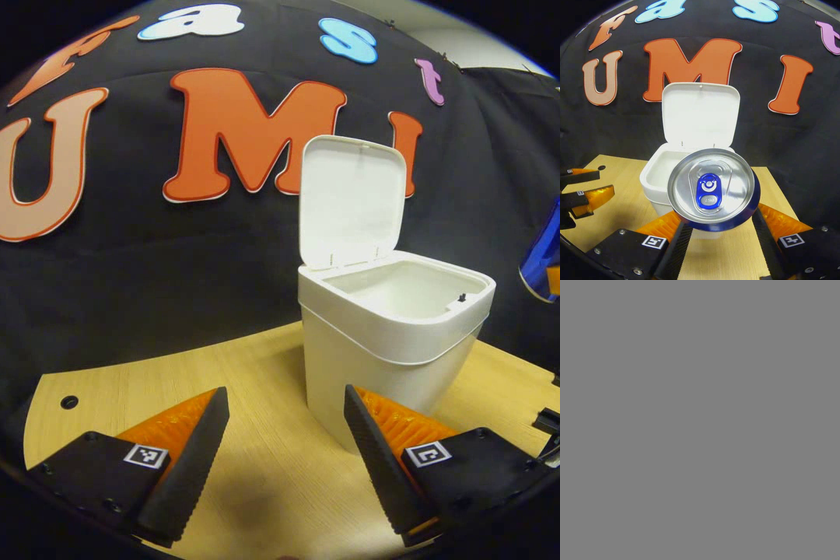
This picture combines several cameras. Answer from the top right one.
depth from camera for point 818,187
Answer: 48.3 cm
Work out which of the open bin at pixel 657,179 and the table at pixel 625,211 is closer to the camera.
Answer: the open bin
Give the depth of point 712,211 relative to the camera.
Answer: 8.4 cm
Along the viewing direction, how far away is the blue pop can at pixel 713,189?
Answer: 9.3 cm
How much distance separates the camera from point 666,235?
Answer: 7.9 cm
